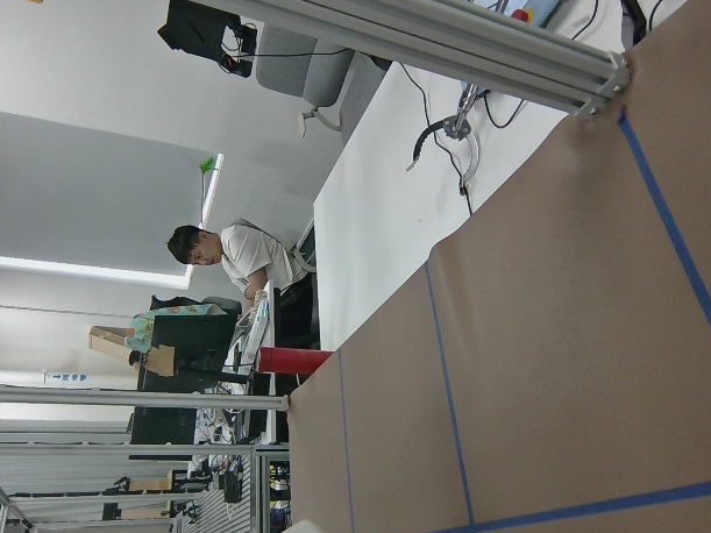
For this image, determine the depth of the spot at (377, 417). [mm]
roughly 982mm
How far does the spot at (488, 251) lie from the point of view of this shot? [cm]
roughly 72.6cm
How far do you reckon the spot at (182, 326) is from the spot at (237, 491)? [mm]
roughly 675mm
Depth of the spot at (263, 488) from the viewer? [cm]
roughly 192.6cm
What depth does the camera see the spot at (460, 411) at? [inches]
roughly 29.3in
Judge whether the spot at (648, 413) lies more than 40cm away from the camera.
yes
